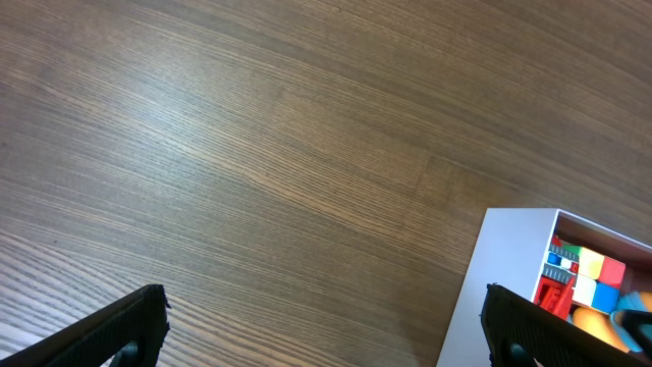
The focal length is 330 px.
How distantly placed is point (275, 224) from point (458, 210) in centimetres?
18.8

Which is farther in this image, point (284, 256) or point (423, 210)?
point (423, 210)

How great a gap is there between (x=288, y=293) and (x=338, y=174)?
0.404 feet

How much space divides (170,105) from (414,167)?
247 millimetres

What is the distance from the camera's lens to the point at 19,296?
28.4 centimetres

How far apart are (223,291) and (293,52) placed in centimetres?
24.2

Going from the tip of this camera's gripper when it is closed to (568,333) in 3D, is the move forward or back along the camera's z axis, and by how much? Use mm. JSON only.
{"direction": "back", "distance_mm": 30}

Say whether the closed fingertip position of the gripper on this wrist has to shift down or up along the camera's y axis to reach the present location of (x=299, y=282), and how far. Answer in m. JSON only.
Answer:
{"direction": "down", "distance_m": 0.060}

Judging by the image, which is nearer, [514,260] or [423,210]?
[514,260]

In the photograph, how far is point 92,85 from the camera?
306 mm

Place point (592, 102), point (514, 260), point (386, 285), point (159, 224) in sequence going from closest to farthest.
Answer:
point (514, 260) → point (159, 224) → point (386, 285) → point (592, 102)

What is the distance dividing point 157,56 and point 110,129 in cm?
8.2

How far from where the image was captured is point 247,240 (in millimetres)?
312

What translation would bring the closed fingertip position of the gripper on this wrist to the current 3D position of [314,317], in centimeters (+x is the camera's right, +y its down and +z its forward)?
(-1.0, 9.3, 21.9)

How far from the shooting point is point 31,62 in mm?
301

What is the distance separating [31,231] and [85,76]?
0.484 ft

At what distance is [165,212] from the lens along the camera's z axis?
30.5cm

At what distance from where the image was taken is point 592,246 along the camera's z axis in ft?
0.993

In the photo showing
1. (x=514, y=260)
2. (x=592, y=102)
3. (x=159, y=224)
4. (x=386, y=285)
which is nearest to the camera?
(x=514, y=260)

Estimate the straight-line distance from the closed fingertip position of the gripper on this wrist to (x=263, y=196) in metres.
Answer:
0.231

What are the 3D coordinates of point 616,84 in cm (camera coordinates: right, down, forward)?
(33.7, -11.6, 37.9)

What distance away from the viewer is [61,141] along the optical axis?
29.8cm

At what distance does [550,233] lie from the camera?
0.830ft

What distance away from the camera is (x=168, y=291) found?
0.984ft

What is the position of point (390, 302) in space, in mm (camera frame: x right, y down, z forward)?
(63, 116, 325)

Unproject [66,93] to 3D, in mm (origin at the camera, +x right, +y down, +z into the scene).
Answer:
(-240, -84, 302)
